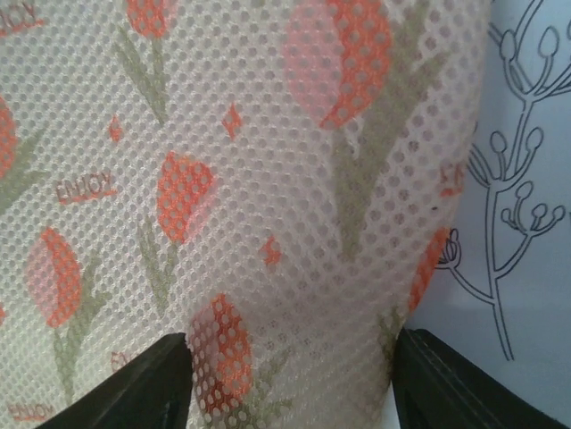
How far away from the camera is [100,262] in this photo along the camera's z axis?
0.358 feet

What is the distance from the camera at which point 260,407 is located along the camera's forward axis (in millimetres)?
95

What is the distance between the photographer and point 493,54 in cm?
8.2

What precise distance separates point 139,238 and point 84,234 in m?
0.018

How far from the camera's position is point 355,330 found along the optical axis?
0.295 ft

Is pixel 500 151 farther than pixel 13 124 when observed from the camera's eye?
No

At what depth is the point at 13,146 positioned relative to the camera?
0.110 m

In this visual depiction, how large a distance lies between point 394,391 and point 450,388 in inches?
1.08

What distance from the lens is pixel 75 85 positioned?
0.103 m

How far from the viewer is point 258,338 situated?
94 mm

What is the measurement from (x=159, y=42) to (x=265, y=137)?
36 millimetres

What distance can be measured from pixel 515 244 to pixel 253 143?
0.063 metres

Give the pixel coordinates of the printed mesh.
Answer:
(178, 134)

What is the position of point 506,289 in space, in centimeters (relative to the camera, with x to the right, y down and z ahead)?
(5.0, 1.7, 8.5)

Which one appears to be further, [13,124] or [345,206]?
[13,124]

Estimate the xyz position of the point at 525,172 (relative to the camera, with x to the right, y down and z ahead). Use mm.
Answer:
(52, -9, 81)

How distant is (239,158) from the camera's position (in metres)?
0.093

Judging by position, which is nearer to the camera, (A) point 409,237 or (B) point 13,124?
(A) point 409,237
